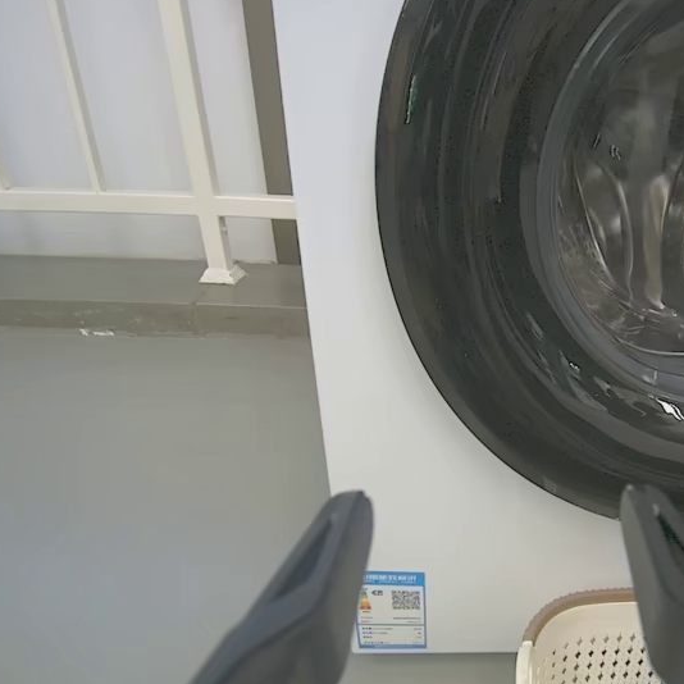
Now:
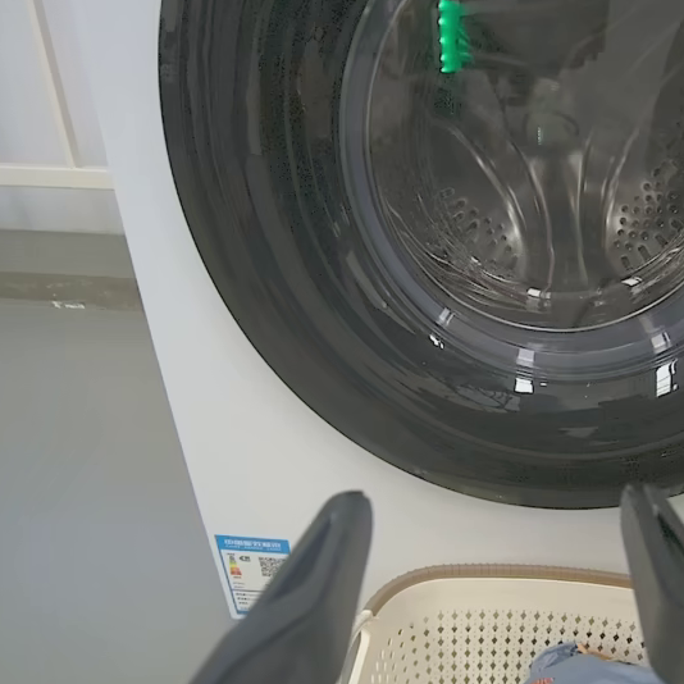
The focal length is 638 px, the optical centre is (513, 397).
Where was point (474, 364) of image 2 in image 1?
[635, 393]
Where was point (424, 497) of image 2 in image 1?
[575, 525]
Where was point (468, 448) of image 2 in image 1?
[633, 478]
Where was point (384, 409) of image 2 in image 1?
[555, 442]
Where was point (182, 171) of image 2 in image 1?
[390, 212]
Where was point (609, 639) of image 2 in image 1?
out of view
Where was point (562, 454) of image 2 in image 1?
out of view
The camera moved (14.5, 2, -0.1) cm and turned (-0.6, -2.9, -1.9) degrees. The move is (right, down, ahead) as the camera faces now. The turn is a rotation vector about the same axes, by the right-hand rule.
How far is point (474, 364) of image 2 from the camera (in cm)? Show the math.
Same point in image 1: (635, 393)
Lens distortion: small
Corrected for the turn = (635, 393) rotated by (0.6, 2.9, 1.9) degrees = (669, 391)
Shift in x = 669 - 474 = 195 px
Pixels from centre = 669 - 513 = 156 px
Depth = (focal length · move right - pixels from centre · move ahead) / shift = (638 · 14.5 - 156 · (-0.1)) / 195 = (9251 - (-15.6)) / 195 = 9266.6 / 195 = 47.5 cm
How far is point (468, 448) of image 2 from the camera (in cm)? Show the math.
Same point in image 1: (633, 478)
Lens distortion: small
Corrected for the turn = (633, 478) rotated by (0.6, 2.9, 1.9) degrees = (664, 477)
Shift in x = 664 - 468 = 196 px
Pixels from centre = 664 - 513 = 151 px
Depth = (focal length · move right - pixels from centre · move ahead) / shift = (638 · 14.5 - 151 · (-0.1)) / 196 = (9251 - (-15.1)) / 196 = 9266.1 / 196 = 47.3 cm
